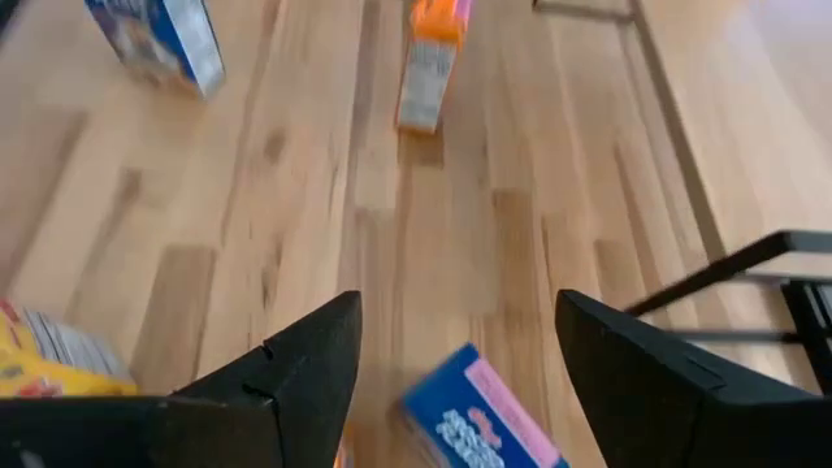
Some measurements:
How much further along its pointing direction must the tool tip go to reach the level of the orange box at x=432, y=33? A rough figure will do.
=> about 9in
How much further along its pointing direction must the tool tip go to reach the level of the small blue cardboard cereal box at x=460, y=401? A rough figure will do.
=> about 2in
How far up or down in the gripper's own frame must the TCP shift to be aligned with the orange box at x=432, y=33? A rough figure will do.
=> up by 3in
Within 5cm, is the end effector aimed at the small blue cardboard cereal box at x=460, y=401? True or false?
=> false
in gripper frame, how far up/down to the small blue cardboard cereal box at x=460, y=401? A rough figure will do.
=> down by 3in
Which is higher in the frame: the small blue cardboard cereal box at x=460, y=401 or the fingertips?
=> the fingertips
